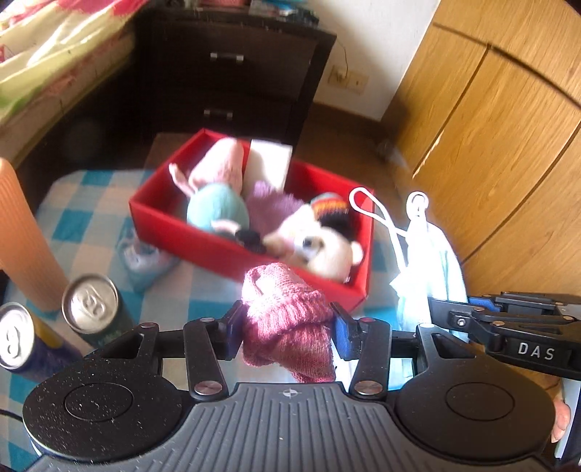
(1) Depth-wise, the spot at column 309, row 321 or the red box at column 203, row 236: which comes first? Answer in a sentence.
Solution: Of the two, the spot at column 309, row 321 and the red box at column 203, row 236, the one nearest the camera is the spot at column 309, row 321.
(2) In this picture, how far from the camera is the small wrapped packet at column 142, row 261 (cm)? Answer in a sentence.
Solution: The small wrapped packet at column 142, row 261 appears at a camera distance of 26.1 centimetres.
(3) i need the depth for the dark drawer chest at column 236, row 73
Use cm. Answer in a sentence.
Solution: The distance between the lens and the dark drawer chest at column 236, row 73 is 63.1 centimetres.
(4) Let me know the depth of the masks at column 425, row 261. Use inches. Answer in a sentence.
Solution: Looking through the camera, the masks at column 425, row 261 is about 6.6 inches away.
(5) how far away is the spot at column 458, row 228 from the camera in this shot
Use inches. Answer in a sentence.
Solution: The camera is separated from the spot at column 458, row 228 by 27.3 inches.
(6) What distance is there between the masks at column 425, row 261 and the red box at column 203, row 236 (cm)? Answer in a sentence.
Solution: The masks at column 425, row 261 and the red box at column 203, row 236 are 20.6 centimetres apart.
